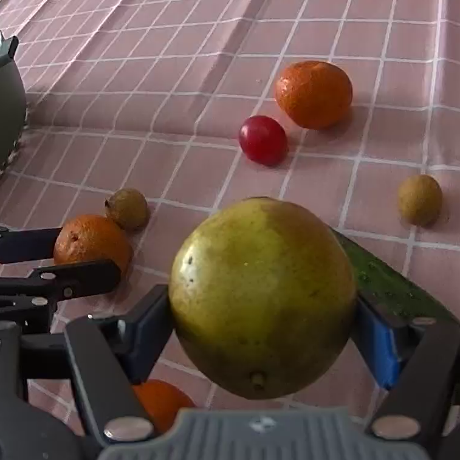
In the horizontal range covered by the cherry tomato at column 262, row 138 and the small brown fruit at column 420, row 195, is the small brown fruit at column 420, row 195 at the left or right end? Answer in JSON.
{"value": "right"}
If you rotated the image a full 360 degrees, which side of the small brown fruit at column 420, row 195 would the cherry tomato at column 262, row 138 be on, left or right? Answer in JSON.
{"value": "left"}
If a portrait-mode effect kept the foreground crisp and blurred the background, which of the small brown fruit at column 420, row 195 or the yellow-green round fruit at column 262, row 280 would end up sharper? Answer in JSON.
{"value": "the yellow-green round fruit"}
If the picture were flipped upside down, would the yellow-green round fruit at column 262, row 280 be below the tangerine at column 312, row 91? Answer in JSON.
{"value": "no"}
